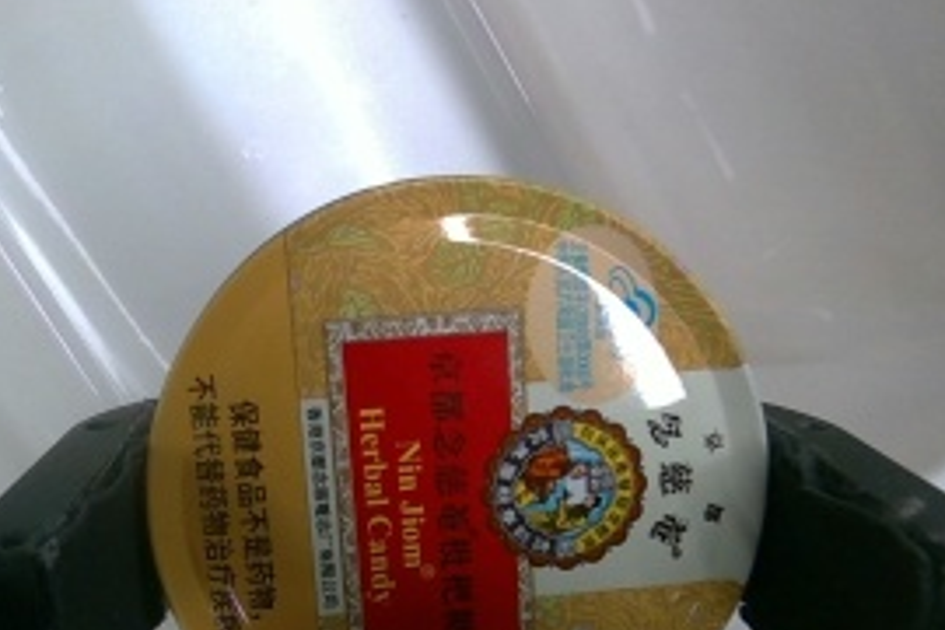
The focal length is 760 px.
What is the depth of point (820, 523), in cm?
7.9
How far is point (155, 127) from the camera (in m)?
0.210
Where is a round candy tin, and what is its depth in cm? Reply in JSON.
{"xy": [460, 449], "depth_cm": 8.2}
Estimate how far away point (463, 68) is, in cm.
21.6
